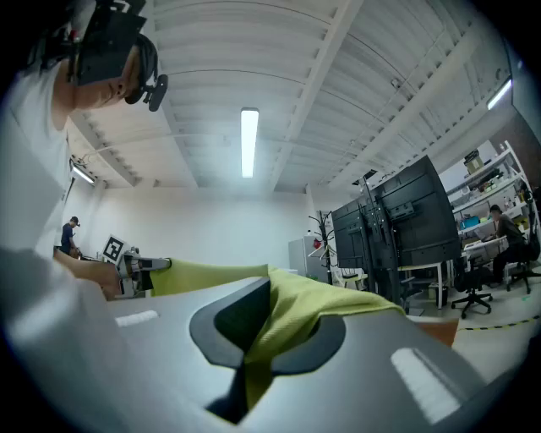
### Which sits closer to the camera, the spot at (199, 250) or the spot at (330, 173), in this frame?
The spot at (199, 250)

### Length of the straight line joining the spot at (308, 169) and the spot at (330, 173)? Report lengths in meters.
0.56 metres

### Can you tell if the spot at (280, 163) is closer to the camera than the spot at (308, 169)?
Yes

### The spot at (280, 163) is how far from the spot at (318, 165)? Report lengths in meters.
0.86 metres

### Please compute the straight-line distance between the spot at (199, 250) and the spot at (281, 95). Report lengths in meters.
2.76 metres

